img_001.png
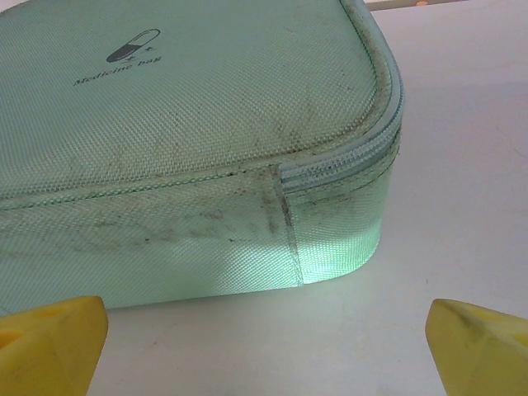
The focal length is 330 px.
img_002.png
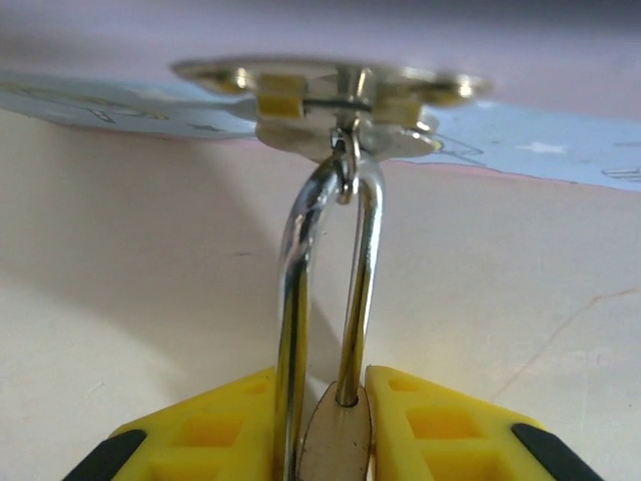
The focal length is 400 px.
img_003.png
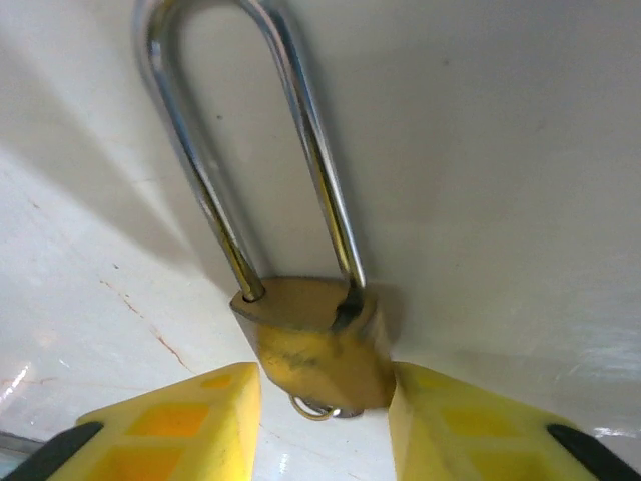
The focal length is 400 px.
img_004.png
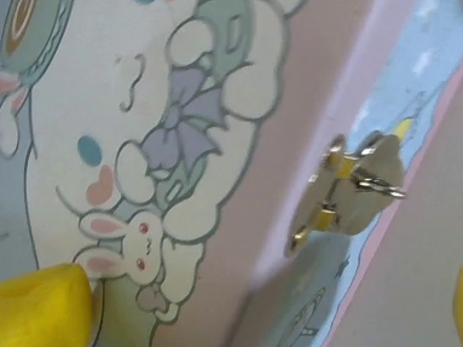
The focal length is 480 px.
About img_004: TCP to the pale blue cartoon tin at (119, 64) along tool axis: 2.0 cm
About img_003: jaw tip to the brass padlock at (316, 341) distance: 2.8 cm
